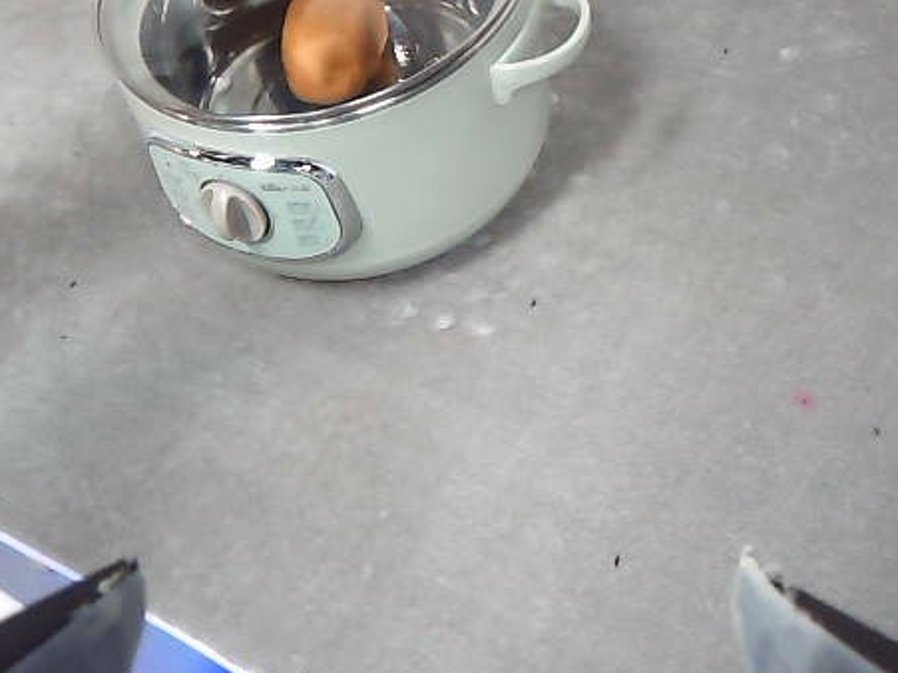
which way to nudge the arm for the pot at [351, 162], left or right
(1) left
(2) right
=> 1
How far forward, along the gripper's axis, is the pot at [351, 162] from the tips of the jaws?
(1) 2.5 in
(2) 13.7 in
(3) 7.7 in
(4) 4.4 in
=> 2
